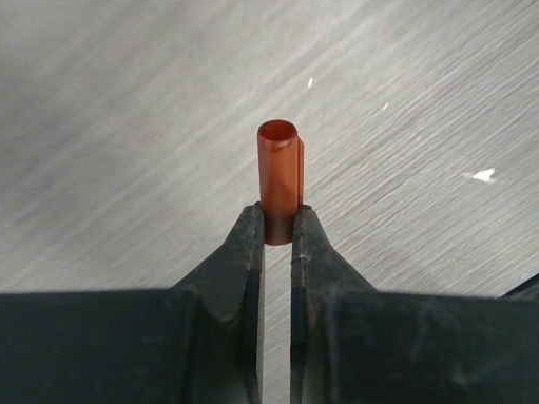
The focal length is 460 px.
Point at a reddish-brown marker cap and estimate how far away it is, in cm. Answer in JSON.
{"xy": [278, 137], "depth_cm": 11.9}
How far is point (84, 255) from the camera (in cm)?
27.7
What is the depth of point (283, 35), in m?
0.235
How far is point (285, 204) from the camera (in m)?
0.131
